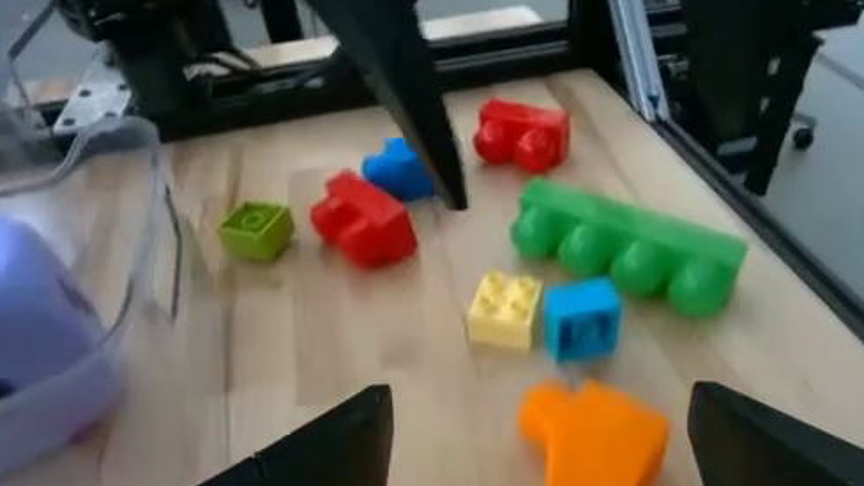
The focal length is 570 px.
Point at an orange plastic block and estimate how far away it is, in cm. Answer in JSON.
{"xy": [599, 433], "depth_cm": 21.7}
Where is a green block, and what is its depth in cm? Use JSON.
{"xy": [666, 257], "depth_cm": 29.6}
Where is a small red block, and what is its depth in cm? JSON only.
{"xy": [359, 220], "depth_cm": 33.2}
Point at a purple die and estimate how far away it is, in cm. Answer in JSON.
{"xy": [22, 380], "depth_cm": 23.0}
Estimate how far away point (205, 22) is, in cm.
44.5
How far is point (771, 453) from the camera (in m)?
0.079
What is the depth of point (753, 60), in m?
0.148
